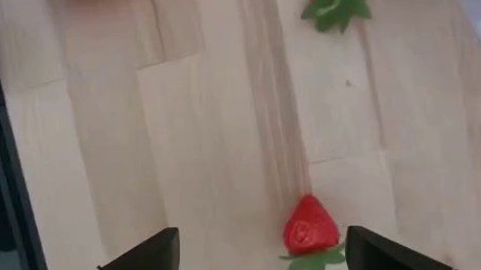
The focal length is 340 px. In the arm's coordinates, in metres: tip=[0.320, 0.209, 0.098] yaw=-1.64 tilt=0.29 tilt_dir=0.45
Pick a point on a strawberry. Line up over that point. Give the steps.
Strawberry: pixel (308, 225)
Where the gripper would land: (271, 195)
Gap right in the picture ≈ 0.022 m
Gap up in the picture ≈ -0.014 m
Picture right, in the arm's axes = (cos(yaw), sin(yaw)) = (cos(-1.64), sin(-1.64)) = (-0.069, -0.998)
Picture up, in the arm's axes = (-sin(yaw), cos(yaw)) = (0.998, -0.069)
Move = gap right * picture right + gap up * picture up = 0.022 * (-0.069, -0.998) + (-0.014) * (0.998, -0.069) = (-0.015, -0.021) m
New position = tip + move = (0.320, 0.209) + (-0.015, -0.021) = (0.305, 0.188) m
Length of the move = sqrt((-0.015)^2 + (-0.021)^2) = 0.026 m
Lined up to begin with (within 0.02 m)? 0.026 >= 0.02, so no
